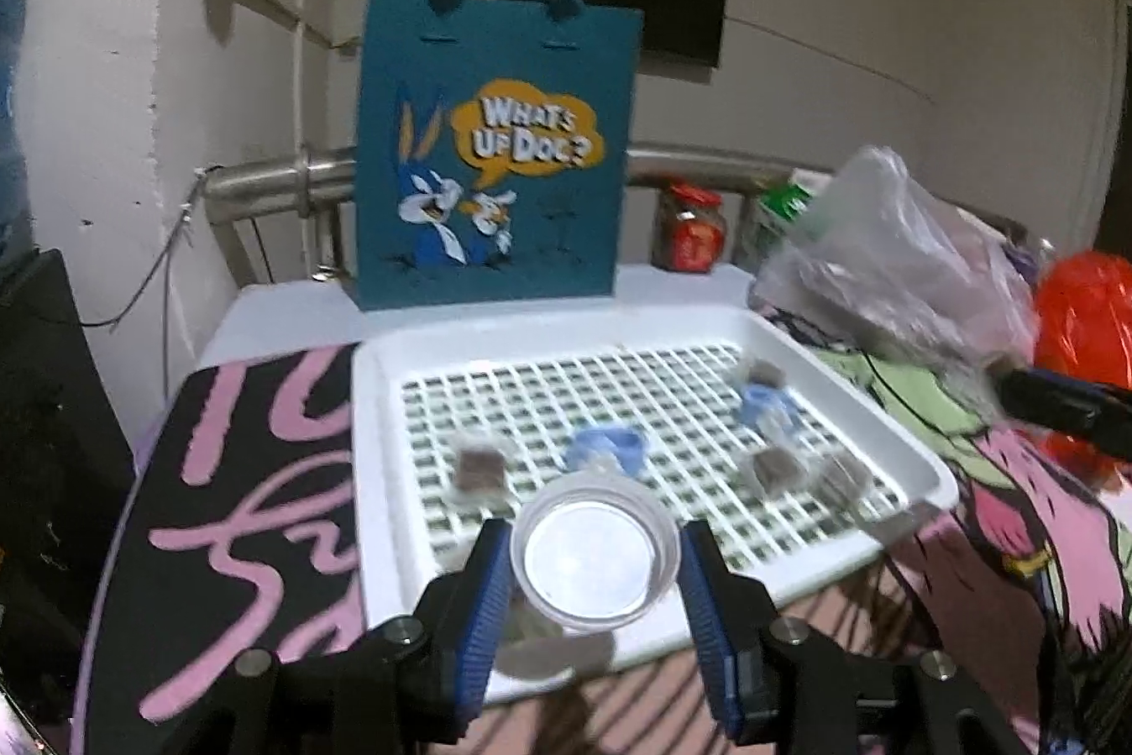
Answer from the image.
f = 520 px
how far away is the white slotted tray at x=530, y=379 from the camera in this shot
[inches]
13.5 inches

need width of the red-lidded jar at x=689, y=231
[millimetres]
84 millimetres

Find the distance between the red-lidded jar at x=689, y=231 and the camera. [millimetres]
576 millimetres

